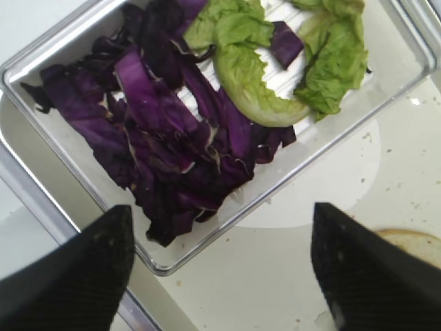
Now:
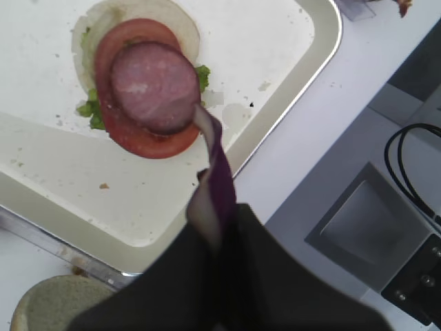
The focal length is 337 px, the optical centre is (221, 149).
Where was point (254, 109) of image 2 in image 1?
out of view
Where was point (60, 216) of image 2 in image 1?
out of view
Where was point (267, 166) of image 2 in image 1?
out of view
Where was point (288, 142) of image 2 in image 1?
out of view
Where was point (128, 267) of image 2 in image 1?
out of view
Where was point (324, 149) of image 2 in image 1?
out of view
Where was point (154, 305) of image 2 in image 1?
on the gripper
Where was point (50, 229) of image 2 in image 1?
out of view
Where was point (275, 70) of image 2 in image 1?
out of view
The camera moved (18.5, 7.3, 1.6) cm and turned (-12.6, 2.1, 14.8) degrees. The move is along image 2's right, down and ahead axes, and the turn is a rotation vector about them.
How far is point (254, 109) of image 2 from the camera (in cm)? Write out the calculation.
In image 1: out of view, so can't triangulate
Estimated depth ≈ 26.8 cm
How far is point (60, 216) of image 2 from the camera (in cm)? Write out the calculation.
In image 1: out of view, so can't triangulate
Estimated depth ≈ 25.7 cm
